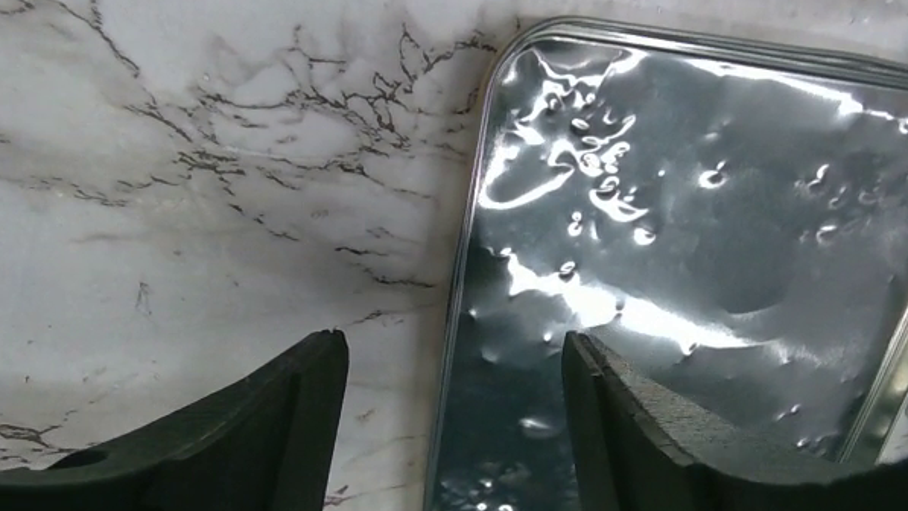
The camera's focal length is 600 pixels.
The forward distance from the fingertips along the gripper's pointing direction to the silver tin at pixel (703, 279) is 41 mm.
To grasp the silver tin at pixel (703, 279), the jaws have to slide right.
